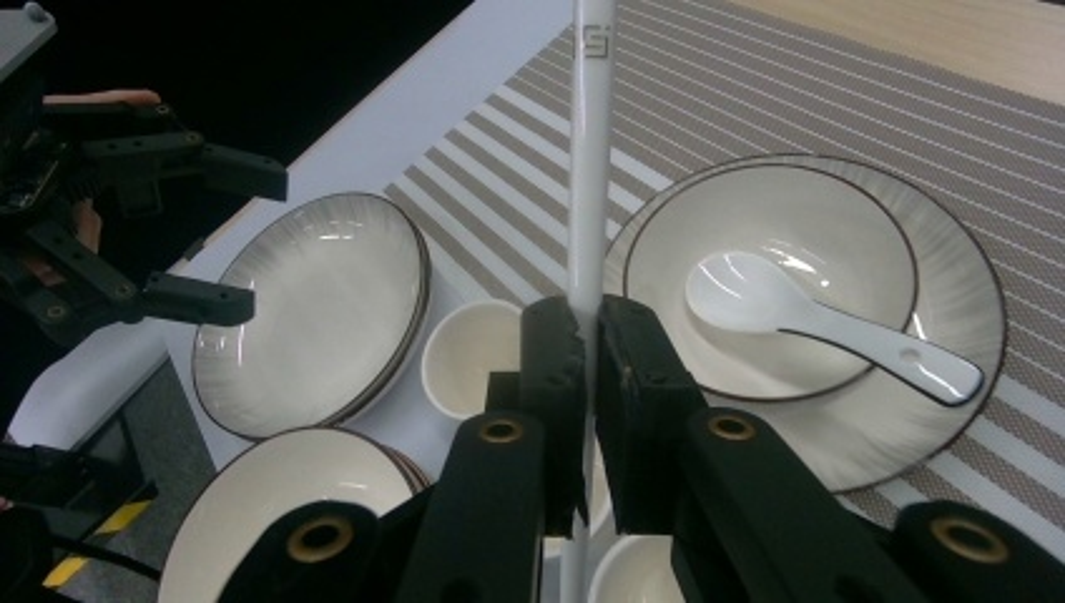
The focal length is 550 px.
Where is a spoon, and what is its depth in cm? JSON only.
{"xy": [744, 295], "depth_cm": 25.9}
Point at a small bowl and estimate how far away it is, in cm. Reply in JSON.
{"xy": [475, 340], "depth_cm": 28.8}
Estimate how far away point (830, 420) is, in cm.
25.4
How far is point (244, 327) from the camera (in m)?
0.398
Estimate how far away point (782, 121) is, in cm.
34.7
